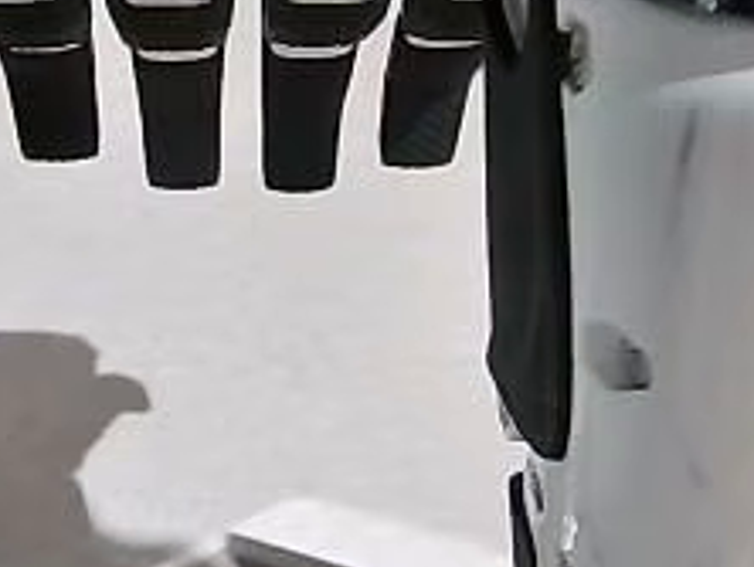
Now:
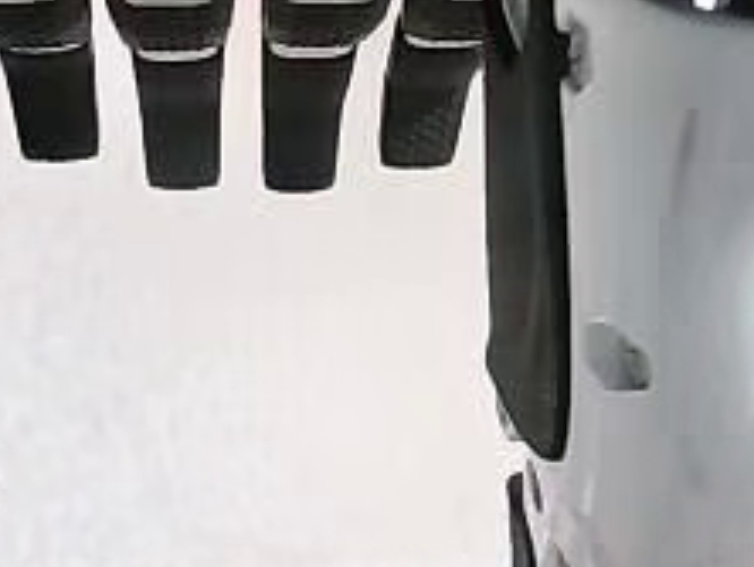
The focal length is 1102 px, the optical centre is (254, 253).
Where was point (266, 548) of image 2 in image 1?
[468, 466]
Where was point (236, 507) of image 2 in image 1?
[438, 430]
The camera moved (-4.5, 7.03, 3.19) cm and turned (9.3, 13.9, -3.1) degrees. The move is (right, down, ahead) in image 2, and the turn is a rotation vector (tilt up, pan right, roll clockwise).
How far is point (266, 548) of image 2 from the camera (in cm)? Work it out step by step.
Same point in image 1: (468, 466)
Lens distortion: small
Corrected for the turn = (468, 466) rotated by (-9.3, -13.9, 3.1) degrees = (184, 659)
Disparity in y = 659 - 548 = 111 px
Pixels from centre = 659 - 253 = 406 px
Depth = (focal length × move down - pixels from centre × move ahead) / disparity = (1102 × 7.03 - 406 × 3.19) / 111 = (7747.06 - 1295.14) / 111 = 6451.92 / 111 = 58.1 cm
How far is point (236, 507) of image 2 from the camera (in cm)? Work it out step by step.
Same point in image 1: (438, 430)
Lens distortion: small
Corrected for the turn = (438, 430) rotated by (-9.3, -13.9, 3.1) degrees = (155, 621)
Disparity in y = 621 - 507 = 114 px
Pixels from centre = 621 - 253 = 368 px
Depth = (focal length × move down - pixels from centre × move ahead) / disparity = (1102 × 7.03 - 368 × 3.19) / 114 = (7747.06 - 1173.92) / 114 = 6573.14 / 114 = 57.7 cm
